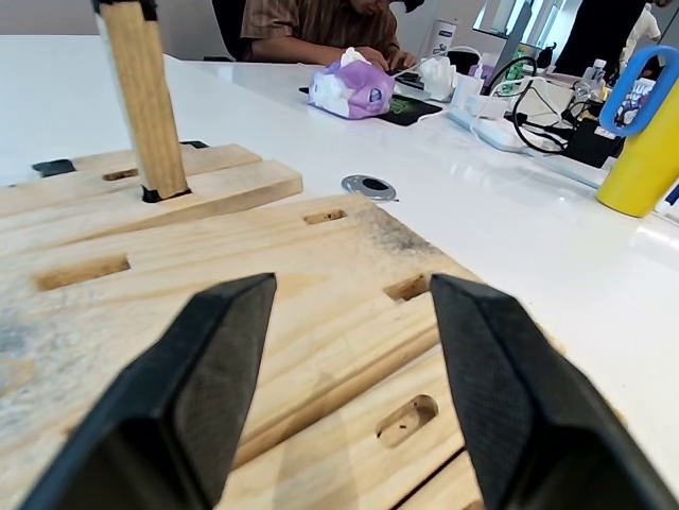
What is the depth value of the point at (401, 120)? A rough figure will do. Say it as you would aloud.
=> sixty-one centimetres
which one is more distant the point at (10, 223) or the point at (480, 262)
=> the point at (480, 262)
How far from the point at (143, 196) is the point at (401, 120)? A rough figure will do. Say it as you would aloud.
=> fifty-two centimetres
farther from camera: the point at (143, 196) or the point at (566, 179)?
=> the point at (566, 179)
Roughly how far is the point at (24, 397) from the point at (566, 179) in the actual scene? A rough figure will do. Say it as you would aloud.
=> sixty-four centimetres
depth from camera for the point at (24, 397)
A rough figure will do. Say it as you would aloud.
=> eleven centimetres
Is the point at (344, 215) nearer than 50 centimetres to the camera or not?
=> yes
